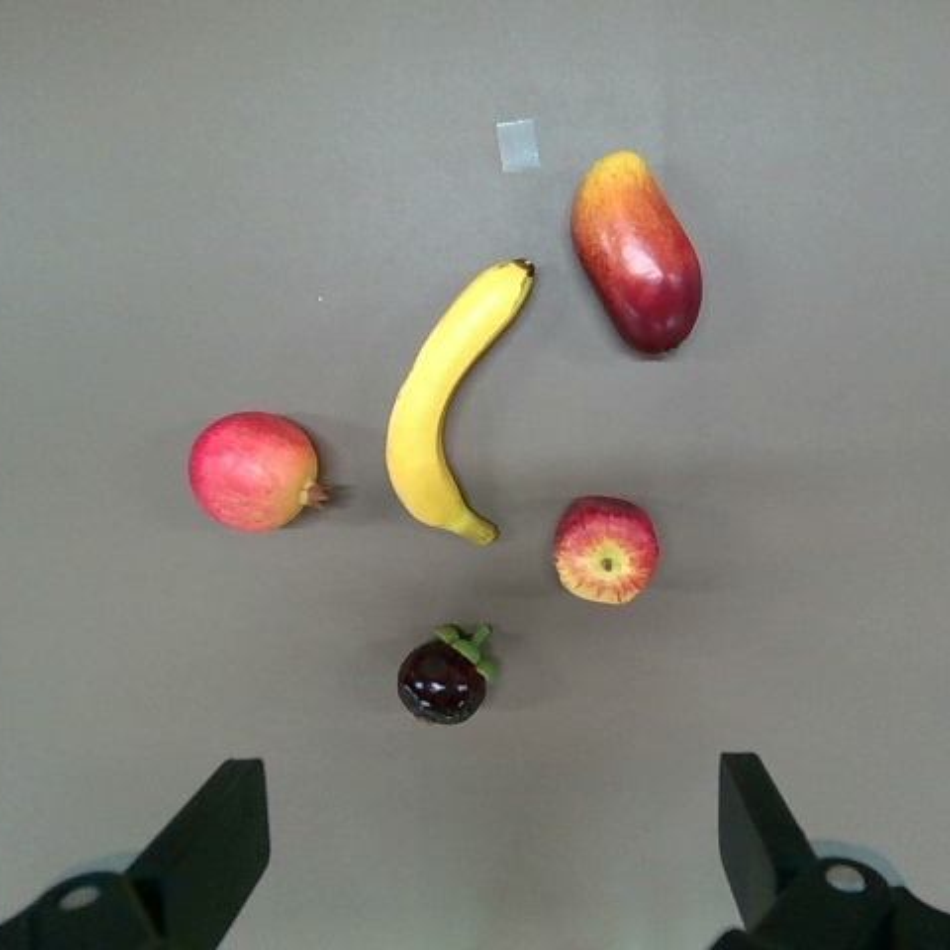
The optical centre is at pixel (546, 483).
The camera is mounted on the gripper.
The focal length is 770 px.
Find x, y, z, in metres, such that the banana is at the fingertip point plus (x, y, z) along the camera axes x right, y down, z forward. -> (-0.027, -0.172, 0.314)
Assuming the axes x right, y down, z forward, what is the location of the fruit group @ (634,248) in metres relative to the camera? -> (0.051, -0.138, 0.449)
